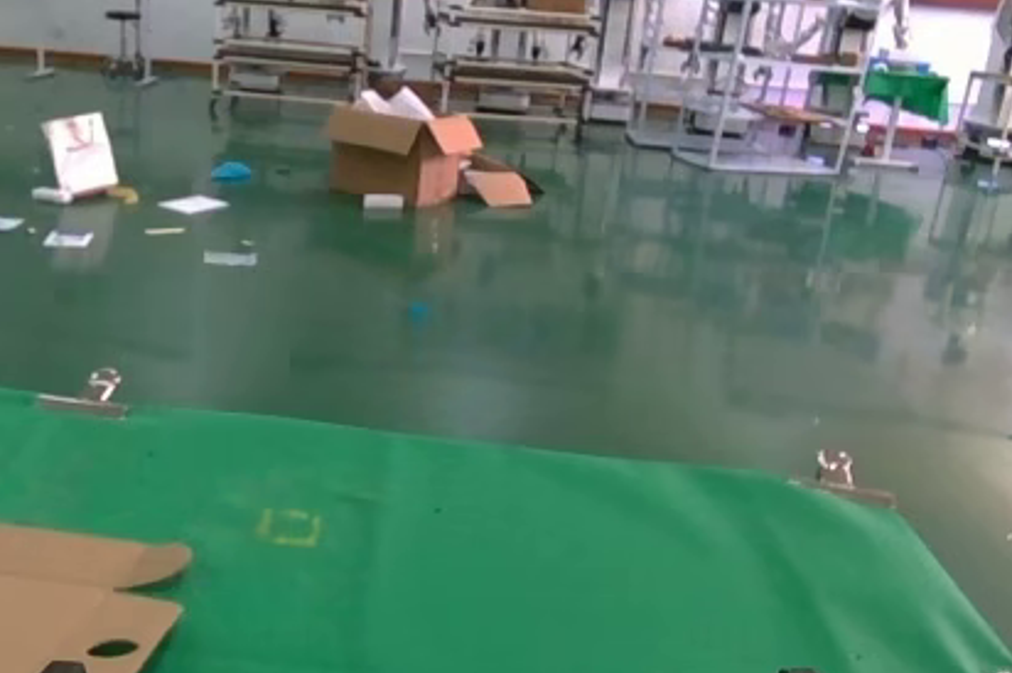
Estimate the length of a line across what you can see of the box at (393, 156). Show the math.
Actual size ≈ 52.4 cm
Edge pixels: (332, 151), (460, 162)
Size in pixels = √((460 - 332)² + (162 - 151)²) = 128 px
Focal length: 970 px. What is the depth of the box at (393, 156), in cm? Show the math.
Distance from the camera = focal length · actual size / size in pixels = 970 · 52.4 / 128 = 397.1 cm
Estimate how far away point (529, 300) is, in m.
2.854
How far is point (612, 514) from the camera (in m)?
0.671
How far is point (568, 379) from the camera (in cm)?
234.4
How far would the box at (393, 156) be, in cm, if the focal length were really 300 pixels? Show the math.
Distance from the camera = focal length · actual size / size in pixels = 300 · 52.4 / 128 = 122.8 cm
